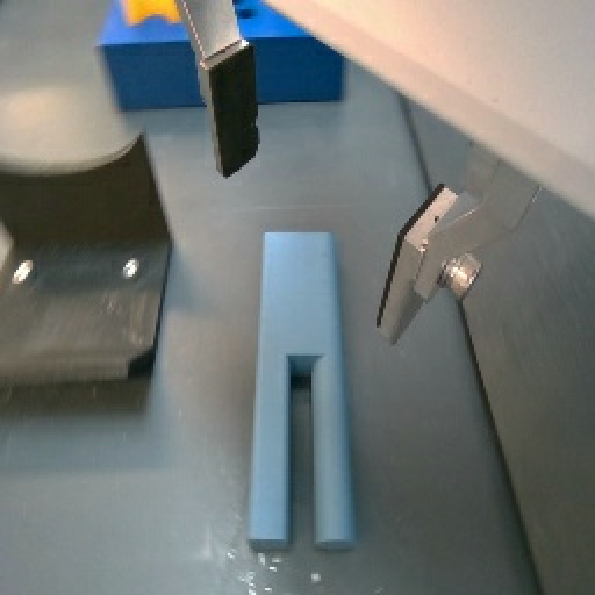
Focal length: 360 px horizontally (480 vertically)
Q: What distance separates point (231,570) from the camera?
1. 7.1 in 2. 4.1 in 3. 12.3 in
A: 1
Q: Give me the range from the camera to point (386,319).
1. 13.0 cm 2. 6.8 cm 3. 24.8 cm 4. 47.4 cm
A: 1
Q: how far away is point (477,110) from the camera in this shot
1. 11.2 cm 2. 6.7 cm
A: 2
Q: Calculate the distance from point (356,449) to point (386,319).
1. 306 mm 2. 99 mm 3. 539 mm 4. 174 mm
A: 2
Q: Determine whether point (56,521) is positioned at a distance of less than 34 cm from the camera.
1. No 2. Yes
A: 2
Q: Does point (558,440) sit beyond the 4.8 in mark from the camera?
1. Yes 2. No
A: 1
